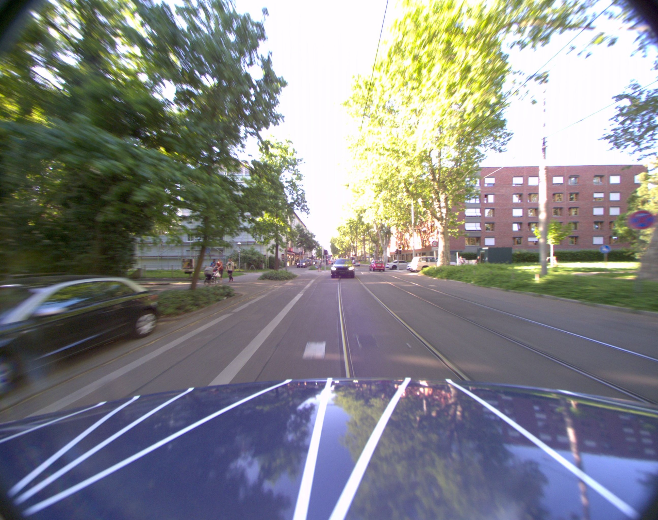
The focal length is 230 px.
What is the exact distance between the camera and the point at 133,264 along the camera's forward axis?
11.8 meters

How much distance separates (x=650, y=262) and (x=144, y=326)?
15147 millimetres

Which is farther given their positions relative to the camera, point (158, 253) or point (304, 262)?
point (304, 262)

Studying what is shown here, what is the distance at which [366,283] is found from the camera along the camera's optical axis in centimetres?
1572

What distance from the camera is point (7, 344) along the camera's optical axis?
291 centimetres

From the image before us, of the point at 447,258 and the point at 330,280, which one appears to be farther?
the point at 447,258

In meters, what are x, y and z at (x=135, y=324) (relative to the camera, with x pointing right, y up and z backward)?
(-4.13, -1.31, -4.91)

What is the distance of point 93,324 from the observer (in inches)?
154

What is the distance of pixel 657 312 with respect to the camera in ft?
20.6

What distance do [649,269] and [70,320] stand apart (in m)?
15.5

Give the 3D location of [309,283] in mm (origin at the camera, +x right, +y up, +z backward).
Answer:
(-1527, -1518, -17115)

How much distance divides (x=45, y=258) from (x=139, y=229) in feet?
11.7

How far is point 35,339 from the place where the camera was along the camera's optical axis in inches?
125

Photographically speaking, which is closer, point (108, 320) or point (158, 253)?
point (108, 320)

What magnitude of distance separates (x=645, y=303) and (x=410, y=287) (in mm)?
8038

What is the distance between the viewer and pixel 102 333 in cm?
409

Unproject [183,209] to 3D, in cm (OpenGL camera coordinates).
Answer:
(-441, 158, -693)

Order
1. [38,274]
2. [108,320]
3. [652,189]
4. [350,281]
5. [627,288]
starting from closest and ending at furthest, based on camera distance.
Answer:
[108,320], [627,288], [38,274], [350,281], [652,189]

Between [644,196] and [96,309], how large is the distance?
52.6 m

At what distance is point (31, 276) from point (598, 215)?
259 ft

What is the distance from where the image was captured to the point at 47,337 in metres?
3.31

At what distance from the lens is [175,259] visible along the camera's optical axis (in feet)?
118

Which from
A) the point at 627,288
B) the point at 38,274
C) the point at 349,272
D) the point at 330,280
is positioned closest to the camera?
the point at 627,288
